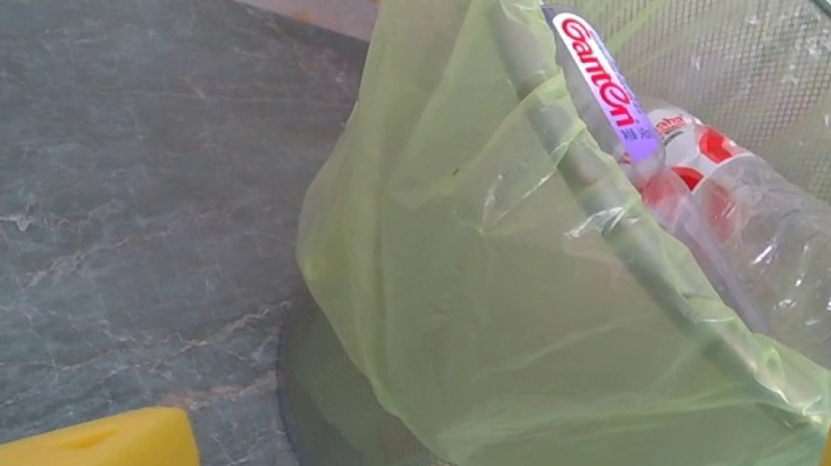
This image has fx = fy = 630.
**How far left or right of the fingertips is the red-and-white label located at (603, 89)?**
From here, 3.1 cm to the right.

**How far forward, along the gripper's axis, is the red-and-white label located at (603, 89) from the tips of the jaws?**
It's 13.9 cm.

